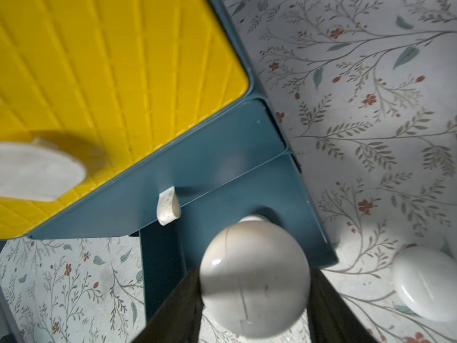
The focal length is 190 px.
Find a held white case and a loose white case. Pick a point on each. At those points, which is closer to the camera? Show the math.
Held white case: at (254, 285), depth: about 7.6 cm
Loose white case: at (430, 282), depth: about 14.5 cm
Depths: 7.6 < 14.5
Closer to the camera: held white case
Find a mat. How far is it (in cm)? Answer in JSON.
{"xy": [377, 133], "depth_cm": 20.7}
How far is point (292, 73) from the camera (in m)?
0.268
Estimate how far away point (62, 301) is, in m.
0.311
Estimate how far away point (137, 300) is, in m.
0.260
